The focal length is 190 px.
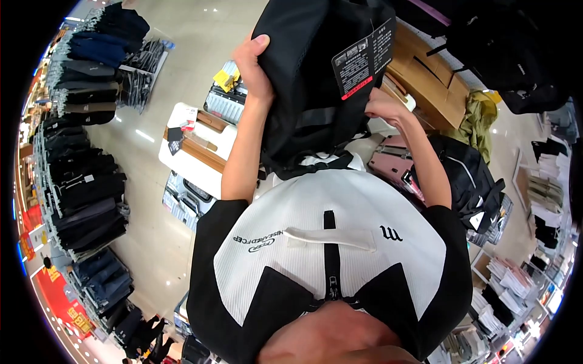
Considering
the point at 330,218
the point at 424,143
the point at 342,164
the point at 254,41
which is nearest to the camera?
the point at 254,41

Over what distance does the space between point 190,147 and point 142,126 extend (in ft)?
7.324

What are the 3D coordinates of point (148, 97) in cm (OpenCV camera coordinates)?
(-179.1, -106.9, 149.0)

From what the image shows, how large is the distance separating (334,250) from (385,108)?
0.286 meters

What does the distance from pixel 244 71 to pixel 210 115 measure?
0.651 m

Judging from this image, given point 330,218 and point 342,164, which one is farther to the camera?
point 342,164

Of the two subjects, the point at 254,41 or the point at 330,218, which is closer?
the point at 254,41

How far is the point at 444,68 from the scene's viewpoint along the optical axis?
74.1cm

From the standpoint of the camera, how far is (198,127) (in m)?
0.706

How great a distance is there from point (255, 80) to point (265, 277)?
0.221 m

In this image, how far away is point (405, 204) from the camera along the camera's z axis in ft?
0.916

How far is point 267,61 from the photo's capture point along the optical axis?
0.177m

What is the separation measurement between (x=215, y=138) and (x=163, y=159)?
1.226 feet

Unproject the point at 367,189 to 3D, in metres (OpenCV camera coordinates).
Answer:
(0.126, 0.005, 0.330)

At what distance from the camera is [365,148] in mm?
1555

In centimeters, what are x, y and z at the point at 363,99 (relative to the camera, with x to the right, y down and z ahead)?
(12.6, -16.9, 31.9)

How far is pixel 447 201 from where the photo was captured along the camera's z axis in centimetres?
32.5

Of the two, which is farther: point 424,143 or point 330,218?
point 424,143

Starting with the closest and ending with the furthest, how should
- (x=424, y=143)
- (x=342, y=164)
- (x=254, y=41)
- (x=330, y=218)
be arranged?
1. (x=254, y=41)
2. (x=330, y=218)
3. (x=424, y=143)
4. (x=342, y=164)

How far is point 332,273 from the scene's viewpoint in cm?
17.8

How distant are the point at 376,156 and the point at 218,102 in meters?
1.164

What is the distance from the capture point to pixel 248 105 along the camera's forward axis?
9.48 inches

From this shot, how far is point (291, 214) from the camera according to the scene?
0.925 ft
